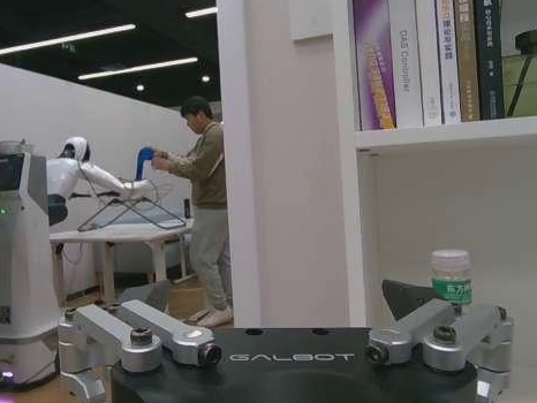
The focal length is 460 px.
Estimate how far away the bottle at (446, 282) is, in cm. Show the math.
Real size: about 4.0 cm
Edge pixels: (432, 282), (470, 282)
Size in the image = 470 - 432 = 38 px
Depth = focal length * real size / size in the image = 460 * 4.0 / 38 = 48.4 cm
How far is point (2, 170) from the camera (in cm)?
244.1
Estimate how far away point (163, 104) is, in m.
7.069
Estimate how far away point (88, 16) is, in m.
6.649
